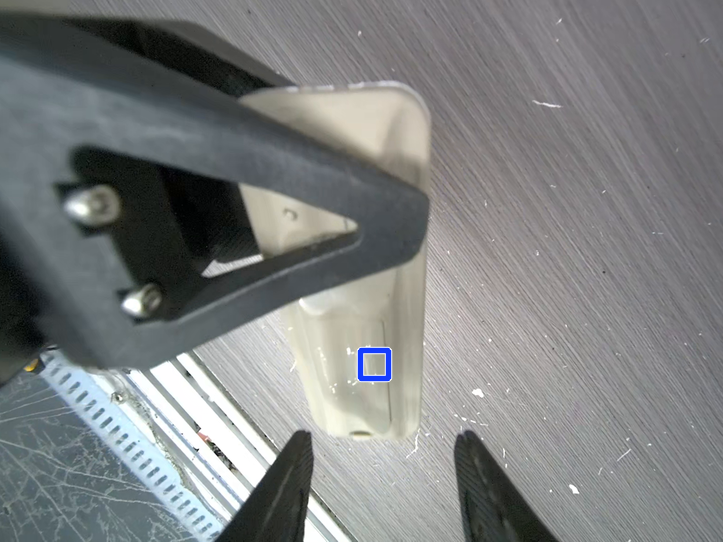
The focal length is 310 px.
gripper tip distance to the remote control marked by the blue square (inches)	0.9
